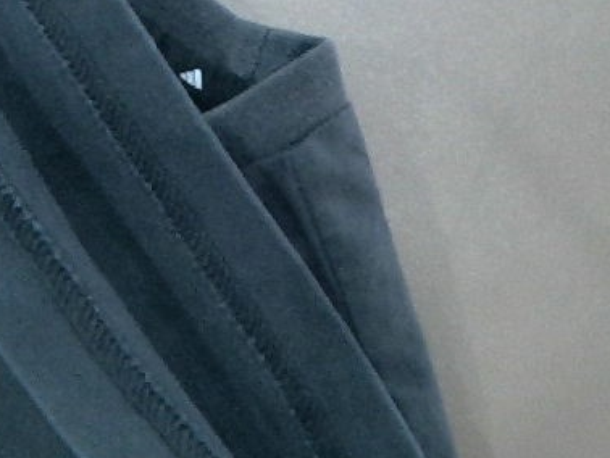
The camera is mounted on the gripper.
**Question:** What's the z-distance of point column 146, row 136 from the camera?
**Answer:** Its depth is about 16.9 centimetres.

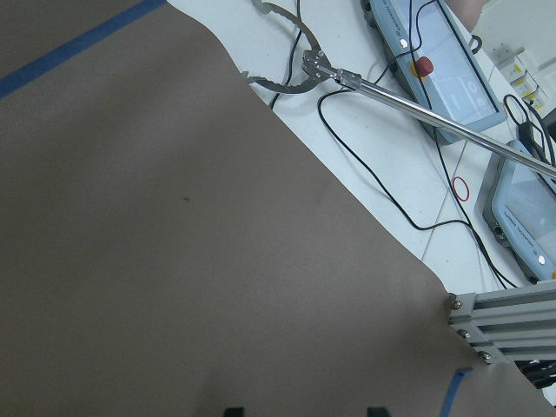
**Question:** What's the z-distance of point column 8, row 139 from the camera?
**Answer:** Its depth is about 22.8 centimetres.

